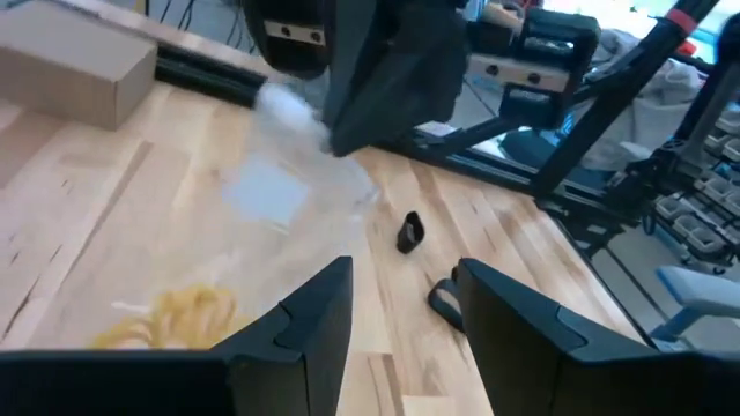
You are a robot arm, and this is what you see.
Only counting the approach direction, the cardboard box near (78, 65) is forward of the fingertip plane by 9.0 inches.
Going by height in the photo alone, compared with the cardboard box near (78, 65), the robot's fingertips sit lower.
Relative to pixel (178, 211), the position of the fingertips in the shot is lower.
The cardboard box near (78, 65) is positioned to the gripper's left.
